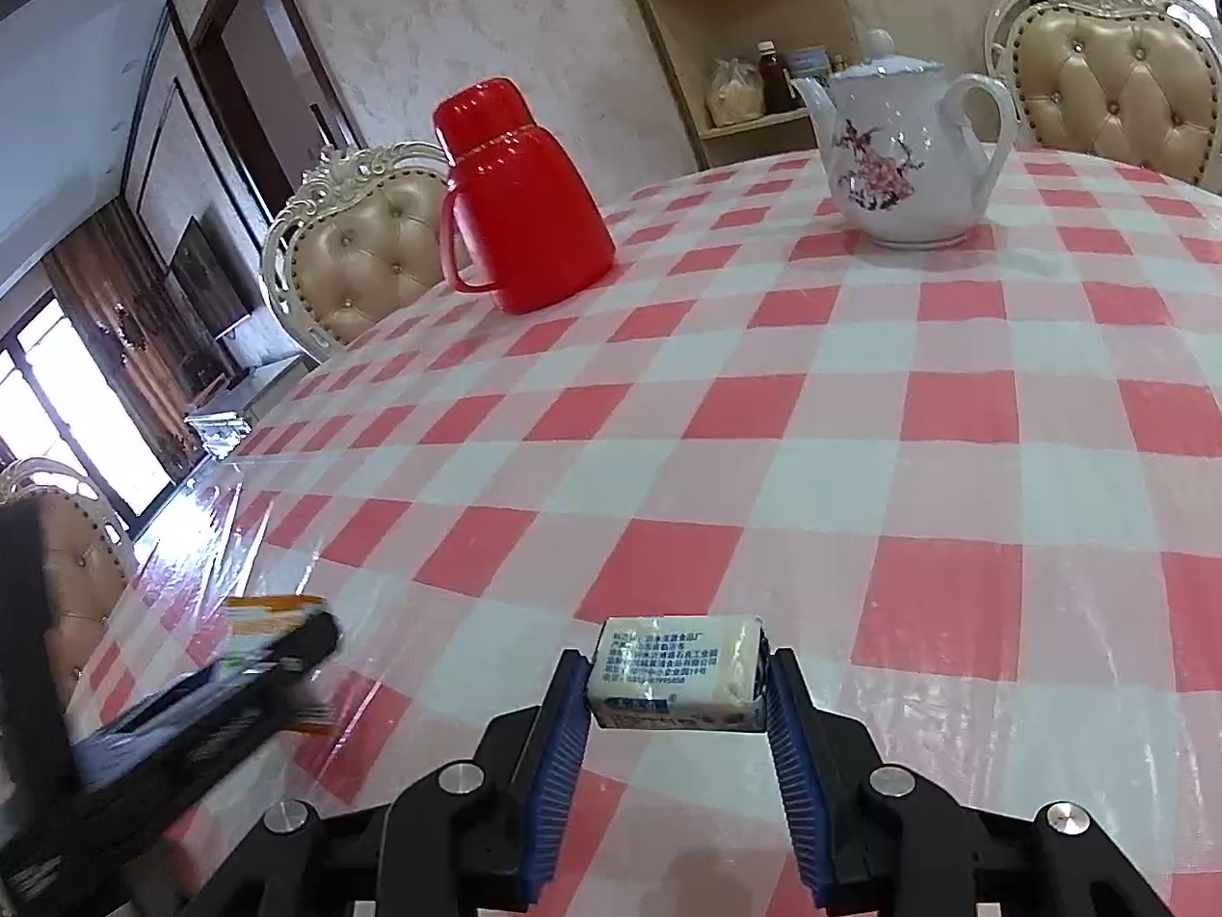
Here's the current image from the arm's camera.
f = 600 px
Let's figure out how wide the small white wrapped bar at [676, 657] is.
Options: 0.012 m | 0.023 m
0.023 m
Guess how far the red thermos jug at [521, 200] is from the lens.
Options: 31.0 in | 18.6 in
18.6 in
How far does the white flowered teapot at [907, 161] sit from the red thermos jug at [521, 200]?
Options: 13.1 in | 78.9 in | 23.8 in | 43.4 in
13.1 in
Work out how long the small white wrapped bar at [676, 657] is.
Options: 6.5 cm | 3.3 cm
3.3 cm
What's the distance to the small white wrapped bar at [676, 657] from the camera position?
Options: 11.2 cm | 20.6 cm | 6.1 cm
11.2 cm
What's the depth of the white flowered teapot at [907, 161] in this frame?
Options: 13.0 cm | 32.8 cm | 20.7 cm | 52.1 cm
32.8 cm
